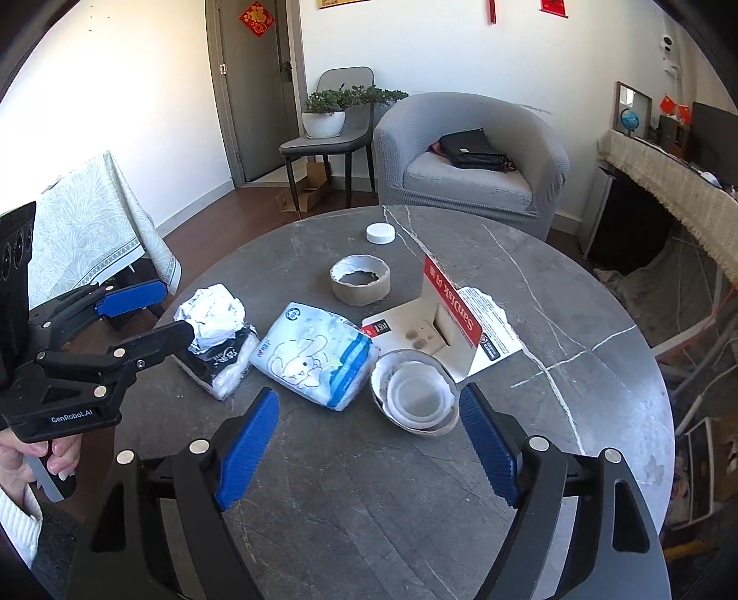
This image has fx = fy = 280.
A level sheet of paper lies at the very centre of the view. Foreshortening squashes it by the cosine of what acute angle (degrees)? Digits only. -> 47
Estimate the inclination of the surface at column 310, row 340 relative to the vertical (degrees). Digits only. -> 79
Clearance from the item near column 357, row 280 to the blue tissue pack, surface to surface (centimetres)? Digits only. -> 3
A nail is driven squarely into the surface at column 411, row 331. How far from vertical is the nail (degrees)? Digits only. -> 4
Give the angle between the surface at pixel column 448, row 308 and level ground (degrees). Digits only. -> 86
